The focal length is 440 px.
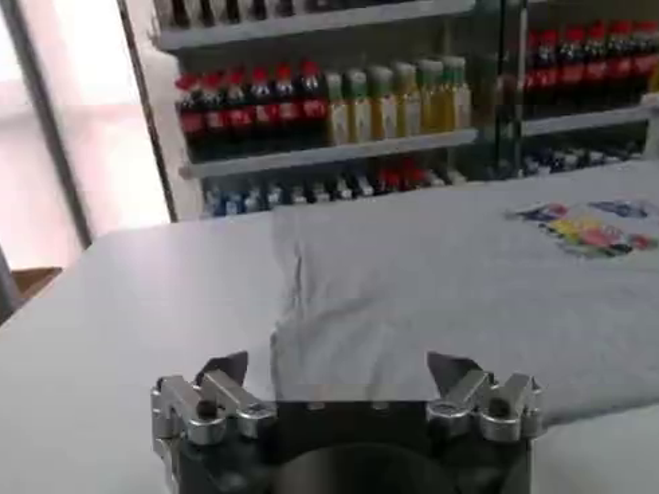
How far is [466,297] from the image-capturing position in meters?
0.35

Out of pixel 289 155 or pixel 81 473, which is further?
pixel 289 155

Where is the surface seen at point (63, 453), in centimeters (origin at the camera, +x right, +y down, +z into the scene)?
(-14.9, 11.6, 23.9)

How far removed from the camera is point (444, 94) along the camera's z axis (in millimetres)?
1305

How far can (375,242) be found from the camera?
470 millimetres

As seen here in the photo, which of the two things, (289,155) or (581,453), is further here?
(289,155)

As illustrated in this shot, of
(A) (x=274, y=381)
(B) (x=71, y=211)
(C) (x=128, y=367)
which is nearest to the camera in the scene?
(A) (x=274, y=381)

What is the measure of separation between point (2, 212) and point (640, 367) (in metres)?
2.37

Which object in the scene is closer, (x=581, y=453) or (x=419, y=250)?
(x=581, y=453)

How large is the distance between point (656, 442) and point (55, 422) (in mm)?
329

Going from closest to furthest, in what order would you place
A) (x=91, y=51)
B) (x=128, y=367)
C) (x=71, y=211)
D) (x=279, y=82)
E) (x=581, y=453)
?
(x=581, y=453) → (x=128, y=367) → (x=279, y=82) → (x=91, y=51) → (x=71, y=211)

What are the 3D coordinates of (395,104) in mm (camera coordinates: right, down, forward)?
(189, -414, 1297)

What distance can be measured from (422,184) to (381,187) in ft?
0.41

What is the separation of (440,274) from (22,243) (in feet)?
7.27

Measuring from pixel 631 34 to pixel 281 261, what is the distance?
4.601ft

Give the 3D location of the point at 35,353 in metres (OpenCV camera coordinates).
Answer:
(-0.231, 0.084, 0.336)

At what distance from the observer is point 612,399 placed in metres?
0.24

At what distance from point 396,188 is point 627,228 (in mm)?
958

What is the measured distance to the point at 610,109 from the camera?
1.35 meters

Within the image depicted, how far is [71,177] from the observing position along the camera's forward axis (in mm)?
1875

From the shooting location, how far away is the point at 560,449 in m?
0.21

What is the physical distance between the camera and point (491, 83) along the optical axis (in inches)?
48.01

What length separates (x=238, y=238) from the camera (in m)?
0.53
